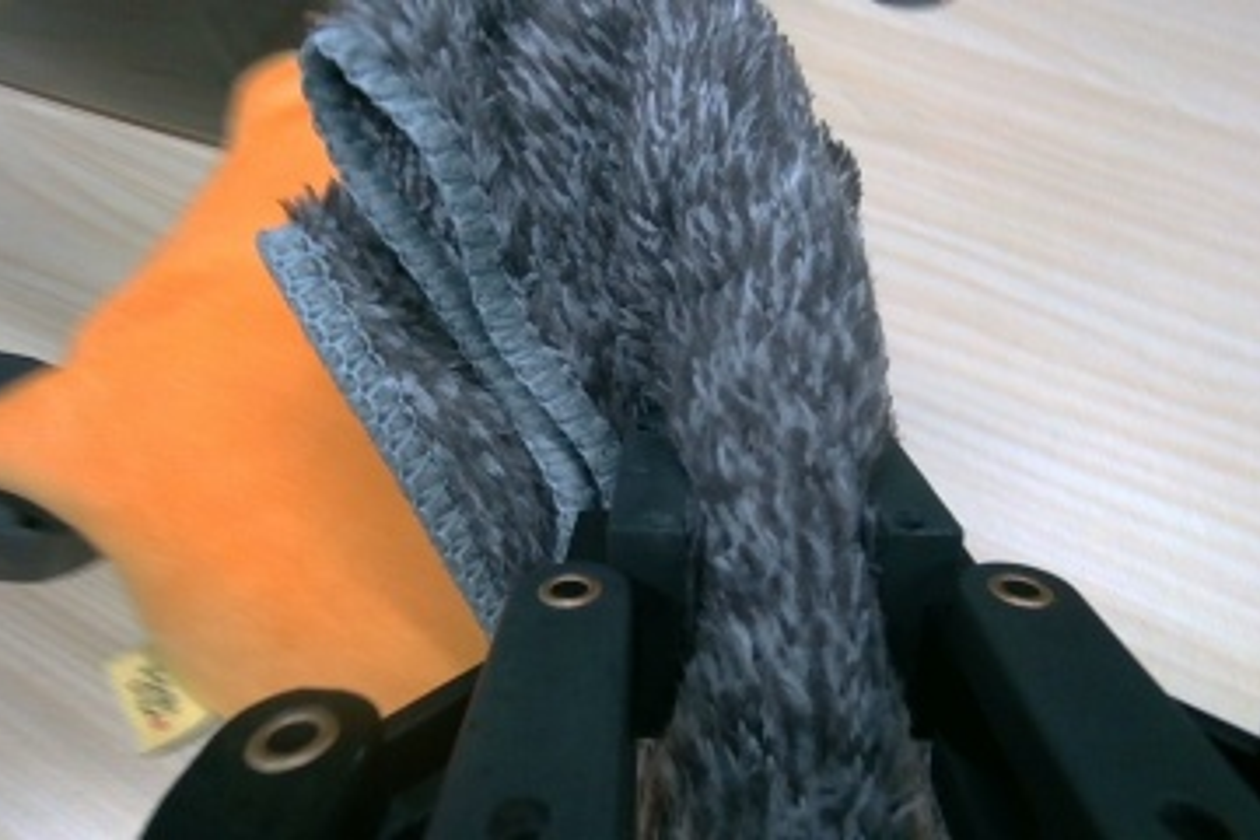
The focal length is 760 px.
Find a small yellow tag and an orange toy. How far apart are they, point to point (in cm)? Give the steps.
Small yellow tag: pixel (159, 694), depth ≈ 12.7 cm
Orange toy: pixel (208, 474), depth ≈ 11.9 cm
Offset across the image ≈ 4.0 cm
Depth offset = 12.7 - 11.9 = 0.8 cm
Distance = sqrt(offset across the image^2 + depth offset^2) = sqrt(4.0^2 + 0.8^2) = 4.1 cm
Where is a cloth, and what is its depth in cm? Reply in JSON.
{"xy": [768, 351], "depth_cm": 8.0}
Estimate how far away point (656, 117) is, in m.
0.093
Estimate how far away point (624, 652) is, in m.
0.063
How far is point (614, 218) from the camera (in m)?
0.094
